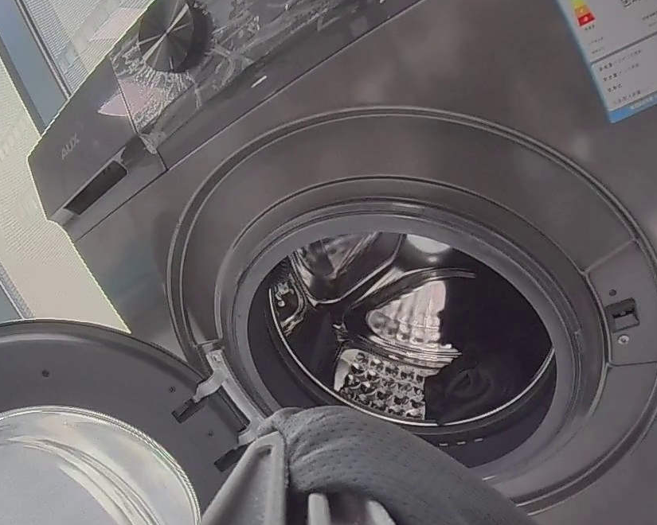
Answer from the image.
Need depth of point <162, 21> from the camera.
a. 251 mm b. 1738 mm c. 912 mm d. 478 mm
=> a
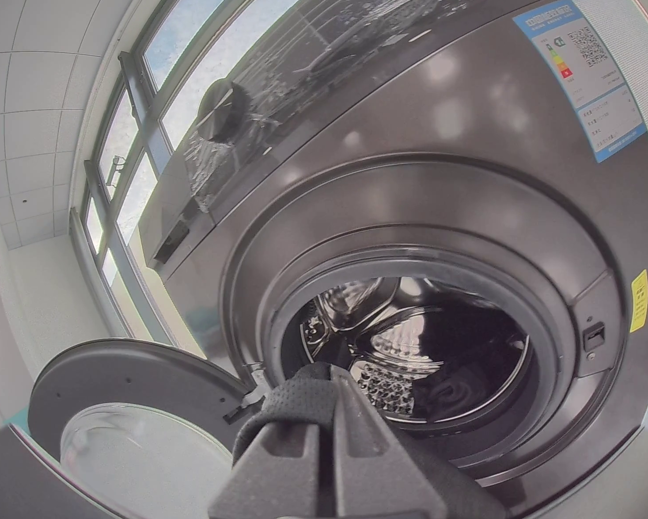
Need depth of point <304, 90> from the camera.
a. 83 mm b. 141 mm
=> b
